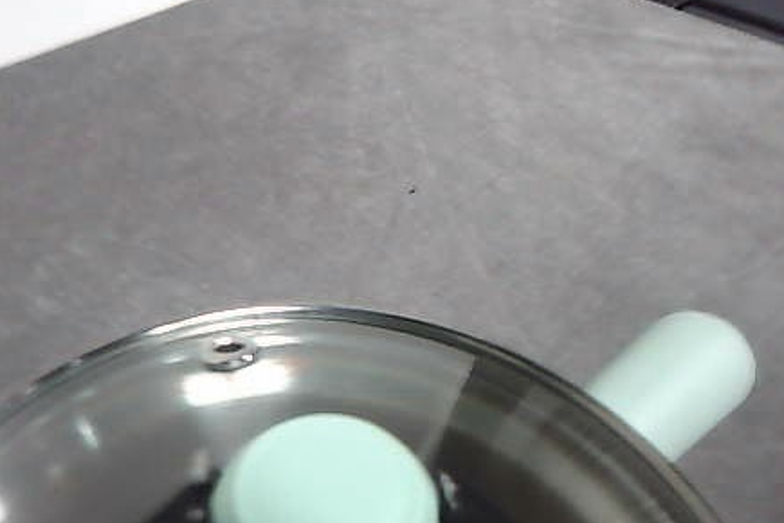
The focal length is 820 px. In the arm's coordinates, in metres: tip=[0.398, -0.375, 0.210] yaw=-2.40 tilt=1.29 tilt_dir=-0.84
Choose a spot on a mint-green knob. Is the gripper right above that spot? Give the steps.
Mint-green knob: at (323, 504)
Going straight down, the gripper lands at: (333, 493)
Gap right in the image ≈ -0.002 m
Gap up in the image ≈ -0.014 m
Image right, in the arm's axes = (cos(yaw), sin(yaw)) = (cos(-2.40), sin(-2.40)) = (-0.737, -0.675)
Image up, in the arm's axes = (-sin(yaw), cos(yaw)) = (0.675, -0.737)
Move = gap right × image right + gap up × image up = -0.002 × (-0.737, -0.675) + (-0.014) × (0.675, -0.737) = (-0.008, 0.012) m
Target = tip + move = (0.398, -0.375) + (-0.008, 0.012) = (0.390, -0.363) m
Distance to move = √((-0.008)² + 0.012²) = 0.014 m
Lined up (within 0.02 m)? 0.014 < 0.02, so yes
